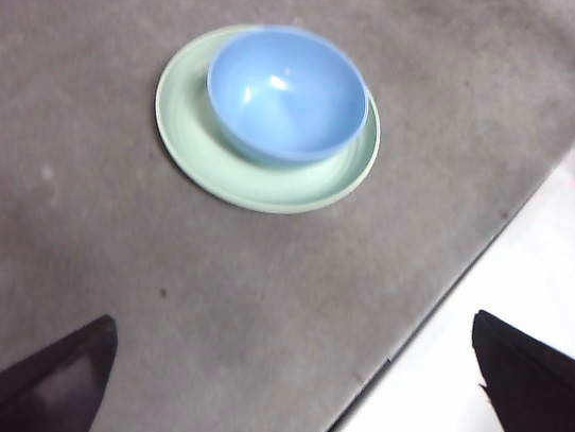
<question>the camera and the spot at (434, 71) more than 27 cm apart?</question>
<answer>yes</answer>
<question>I need the actual distance from the spot at (381, 9) to the spot at (569, 67), not the on-screen one. Round it.</question>
<answer>roughly 24 cm</answer>
<question>I need to know if the spot at (434, 381) is closer than 20 cm to the camera.</question>
<answer>no</answer>
<question>Find the distance between the spot at (519, 381) and the spot at (432, 410). Round it.</question>
<answer>roughly 30 cm</answer>
<question>Please tell me whether the spot at (519, 381) or the spot at (381, 9) is farther from the camera.</question>
<answer>the spot at (381, 9)</answer>
<question>How far is the spot at (432, 410) from where the picture was taken? Round it.</question>
<answer>roughly 37 cm</answer>
<question>The spot at (569, 67) is how far from the camera? Round it.</question>
<answer>roughly 57 cm</answer>
<question>Where along the depth axis is the spot at (30, 203), counting from the camera? Round it.</question>
<answer>roughly 37 cm</answer>
